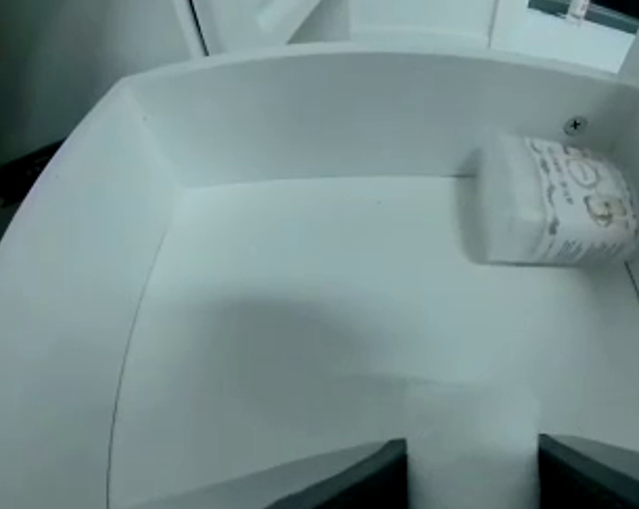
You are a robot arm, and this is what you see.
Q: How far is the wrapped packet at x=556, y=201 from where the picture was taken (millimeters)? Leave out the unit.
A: 126
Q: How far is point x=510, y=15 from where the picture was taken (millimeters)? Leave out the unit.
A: 730
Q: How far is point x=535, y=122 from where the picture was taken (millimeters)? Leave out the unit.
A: 154
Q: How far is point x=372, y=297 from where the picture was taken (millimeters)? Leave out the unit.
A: 177
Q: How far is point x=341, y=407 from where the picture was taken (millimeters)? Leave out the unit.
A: 152
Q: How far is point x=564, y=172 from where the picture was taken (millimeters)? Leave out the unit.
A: 132
